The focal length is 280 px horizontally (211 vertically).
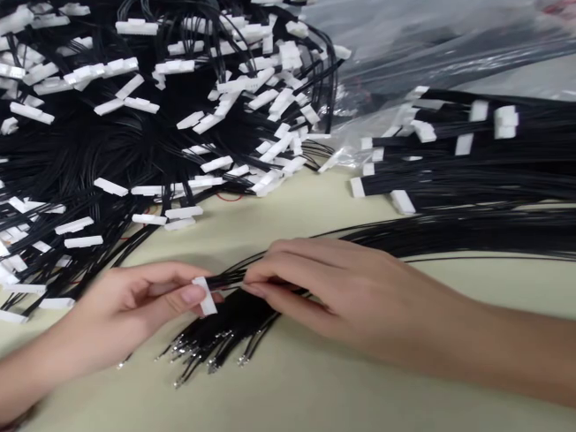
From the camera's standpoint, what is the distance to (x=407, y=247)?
253mm

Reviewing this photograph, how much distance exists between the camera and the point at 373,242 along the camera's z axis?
0.25m

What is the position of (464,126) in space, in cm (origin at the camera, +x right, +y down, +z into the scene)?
(13.4, -9.8, 31.6)

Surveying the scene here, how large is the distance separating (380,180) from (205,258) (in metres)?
0.19

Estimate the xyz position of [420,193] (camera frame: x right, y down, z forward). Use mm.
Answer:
(104, -24, 309)

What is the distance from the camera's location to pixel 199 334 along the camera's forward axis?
172 millimetres

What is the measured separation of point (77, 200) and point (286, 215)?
0.653ft

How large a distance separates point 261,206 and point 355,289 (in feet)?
0.60

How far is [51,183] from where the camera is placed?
18.9 cm

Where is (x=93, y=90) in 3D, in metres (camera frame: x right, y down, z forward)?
(-0.168, -0.154, 0.215)

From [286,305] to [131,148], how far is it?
227 mm

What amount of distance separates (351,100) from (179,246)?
32.0 centimetres

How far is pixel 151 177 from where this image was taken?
239 millimetres

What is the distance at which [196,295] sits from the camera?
159 millimetres

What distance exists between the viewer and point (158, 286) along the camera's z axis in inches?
6.90

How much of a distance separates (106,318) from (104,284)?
0.079 ft

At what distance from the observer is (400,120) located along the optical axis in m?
0.35

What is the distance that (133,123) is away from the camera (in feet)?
0.81
